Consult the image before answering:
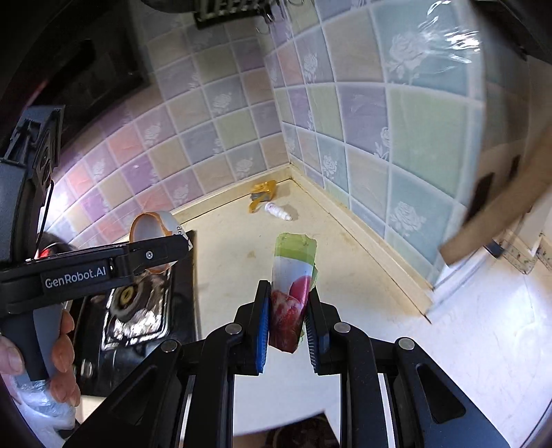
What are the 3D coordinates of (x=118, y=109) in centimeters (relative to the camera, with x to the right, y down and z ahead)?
(-44.6, -34.5, 38.7)

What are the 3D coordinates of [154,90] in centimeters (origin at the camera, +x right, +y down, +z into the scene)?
(-33.4, -38.4, 40.2)

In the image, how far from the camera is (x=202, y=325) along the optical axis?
31.7cm

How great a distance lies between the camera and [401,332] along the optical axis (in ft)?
0.746

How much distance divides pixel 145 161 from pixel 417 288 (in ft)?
2.285

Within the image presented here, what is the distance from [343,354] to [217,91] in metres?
0.614

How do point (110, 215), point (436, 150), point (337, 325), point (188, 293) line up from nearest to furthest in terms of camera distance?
point (337, 325) < point (436, 150) < point (188, 293) < point (110, 215)

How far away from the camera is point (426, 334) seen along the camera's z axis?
0.212m

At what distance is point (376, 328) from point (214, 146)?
1.870 feet

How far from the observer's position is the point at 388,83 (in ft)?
0.595

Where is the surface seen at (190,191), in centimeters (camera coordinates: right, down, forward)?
(-26.6, -12.6, 59.5)

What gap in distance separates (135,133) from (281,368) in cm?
64.3

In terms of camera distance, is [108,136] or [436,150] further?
[108,136]

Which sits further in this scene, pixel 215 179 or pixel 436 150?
pixel 215 179

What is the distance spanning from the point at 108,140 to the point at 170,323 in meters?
0.530

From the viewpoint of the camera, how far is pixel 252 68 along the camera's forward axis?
452mm

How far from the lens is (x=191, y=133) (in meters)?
0.507

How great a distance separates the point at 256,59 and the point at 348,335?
25.16 inches

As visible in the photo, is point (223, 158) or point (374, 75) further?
point (223, 158)

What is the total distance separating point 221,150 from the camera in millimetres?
558

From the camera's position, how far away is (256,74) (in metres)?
0.465

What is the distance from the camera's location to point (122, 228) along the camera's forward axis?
1.904 ft

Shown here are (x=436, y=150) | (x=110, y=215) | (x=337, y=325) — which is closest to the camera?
(x=337, y=325)
